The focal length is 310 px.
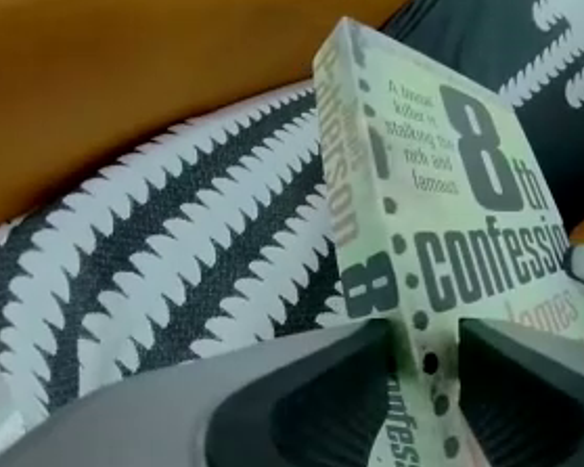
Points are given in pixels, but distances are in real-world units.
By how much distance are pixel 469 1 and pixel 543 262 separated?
419 millimetres

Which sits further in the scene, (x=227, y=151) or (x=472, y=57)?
(x=472, y=57)

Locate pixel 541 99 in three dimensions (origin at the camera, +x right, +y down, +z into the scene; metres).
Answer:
(0.364, -0.200, 0.344)

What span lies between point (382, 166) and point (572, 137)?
0.461m

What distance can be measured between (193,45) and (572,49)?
50.4 centimetres

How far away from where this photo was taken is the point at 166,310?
23.1 centimetres

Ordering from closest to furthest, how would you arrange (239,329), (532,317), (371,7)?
1. (532,317)
2. (239,329)
3. (371,7)

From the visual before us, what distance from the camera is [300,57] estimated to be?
1.095 feet

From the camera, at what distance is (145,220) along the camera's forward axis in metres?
0.245

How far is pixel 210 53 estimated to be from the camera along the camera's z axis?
233 mm

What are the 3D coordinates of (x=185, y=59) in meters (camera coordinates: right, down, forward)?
(-0.085, -0.119, 0.222)

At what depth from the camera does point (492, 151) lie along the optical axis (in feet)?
0.506

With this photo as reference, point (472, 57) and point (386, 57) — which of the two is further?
point (472, 57)

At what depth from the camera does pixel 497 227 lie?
0.134 meters

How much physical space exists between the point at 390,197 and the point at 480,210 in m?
0.052

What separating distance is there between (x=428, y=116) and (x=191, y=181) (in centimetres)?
19.6

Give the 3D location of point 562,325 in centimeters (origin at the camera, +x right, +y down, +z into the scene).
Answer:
(13.9, 6.0, 13.1)

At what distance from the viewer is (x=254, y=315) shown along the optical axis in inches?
9.75

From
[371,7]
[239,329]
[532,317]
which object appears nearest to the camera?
[532,317]

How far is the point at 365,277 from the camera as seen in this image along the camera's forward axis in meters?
0.128

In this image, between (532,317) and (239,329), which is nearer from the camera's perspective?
(532,317)

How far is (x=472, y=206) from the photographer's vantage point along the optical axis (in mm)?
133

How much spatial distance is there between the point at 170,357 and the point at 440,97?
0.770 feet
